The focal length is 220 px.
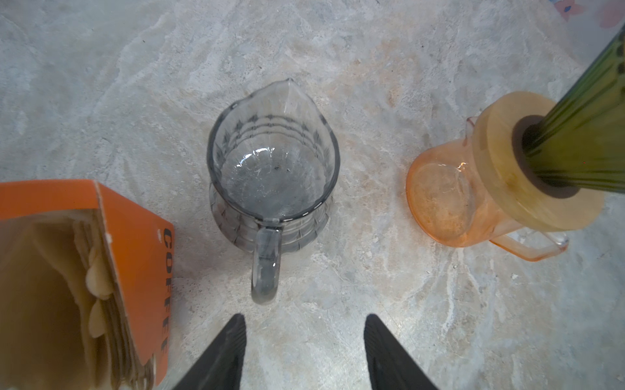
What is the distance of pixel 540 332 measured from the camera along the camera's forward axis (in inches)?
9.31

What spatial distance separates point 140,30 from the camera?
9.30 inches

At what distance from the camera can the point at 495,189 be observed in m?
0.15

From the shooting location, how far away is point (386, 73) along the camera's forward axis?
11.01 inches

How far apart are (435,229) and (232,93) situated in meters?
0.26

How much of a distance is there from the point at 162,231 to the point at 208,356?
0.13 metres

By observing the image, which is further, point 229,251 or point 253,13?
point 253,13

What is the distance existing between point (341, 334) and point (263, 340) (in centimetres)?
7.1

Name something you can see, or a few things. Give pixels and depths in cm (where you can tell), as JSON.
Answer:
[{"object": "filter box", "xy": [135, 236], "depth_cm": 12.0}, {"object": "grey glass pitcher", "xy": [273, 169]}, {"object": "wooden collar", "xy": [500, 188], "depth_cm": 14.6}, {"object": "orange carafe", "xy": [439, 199], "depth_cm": 24.7}, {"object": "green dripper", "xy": [591, 135]}]

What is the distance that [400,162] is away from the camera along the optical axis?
254mm

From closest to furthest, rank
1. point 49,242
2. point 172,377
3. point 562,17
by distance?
point 49,242
point 172,377
point 562,17

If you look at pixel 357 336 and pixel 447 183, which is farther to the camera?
pixel 447 183

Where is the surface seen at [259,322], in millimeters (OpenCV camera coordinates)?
(-42, 102, 193)

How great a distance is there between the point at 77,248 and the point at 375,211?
0.736 ft

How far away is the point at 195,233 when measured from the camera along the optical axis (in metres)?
0.20

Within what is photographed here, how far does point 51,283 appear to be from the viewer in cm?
10.1

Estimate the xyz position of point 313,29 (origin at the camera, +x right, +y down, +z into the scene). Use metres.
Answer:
(0.008, -0.201, 0.275)

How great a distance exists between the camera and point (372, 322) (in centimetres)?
8.5
